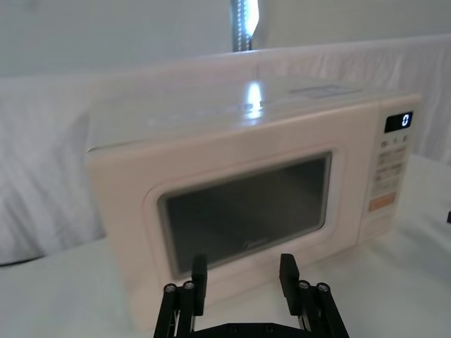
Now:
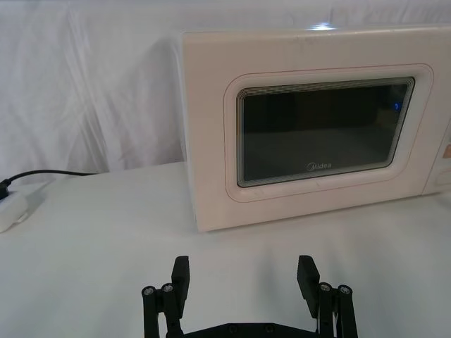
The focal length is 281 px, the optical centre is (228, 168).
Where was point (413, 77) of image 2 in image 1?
[330, 152]
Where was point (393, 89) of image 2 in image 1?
[313, 165]
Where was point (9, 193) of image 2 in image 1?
out of view
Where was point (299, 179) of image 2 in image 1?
[238, 258]
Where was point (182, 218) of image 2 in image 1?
[122, 312]
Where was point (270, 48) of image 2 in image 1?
[184, 154]
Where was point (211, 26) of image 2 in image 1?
[138, 93]
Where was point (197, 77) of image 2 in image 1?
[110, 193]
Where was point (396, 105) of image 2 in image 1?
[318, 177]
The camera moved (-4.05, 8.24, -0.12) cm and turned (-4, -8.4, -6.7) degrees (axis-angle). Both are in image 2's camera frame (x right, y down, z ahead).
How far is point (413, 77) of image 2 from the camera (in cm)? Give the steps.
Match in image 1: (330, 152)
Lens distortion: small
Without the rotation = (330, 152) rotated by (4, 8.4, 6.7) degrees = (383, 146)
Parallax in y = 146 - 77 = 69 px
Pixels from centre = 146 - 168 = -22 px
Depth = (focal length × move down - pixels from centre × move ahead) / parallax = (281 × 8.24 - (-22) × (-0.12)) / 69 = (2315.44 - 2.64) / 69 = 2312.8 / 69 = 33.5 cm
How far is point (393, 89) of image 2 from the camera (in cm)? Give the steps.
Match in image 1: (313, 165)
Lens distortion: small
Without the rotation = (313, 165) rotated by (4, 8.4, 6.7) degrees = (361, 158)
Parallax in y = 158 - 89 = 69 px
Pixels from centre = 158 - 168 = -10 px
Depth = (focal length × move down - pixels from centre × move ahead) / parallax = (281 × 8.24 - (-10) × (-0.12)) / 69 = (2315.44 - 1.2) / 69 = 2314.24 / 69 = 33.5 cm
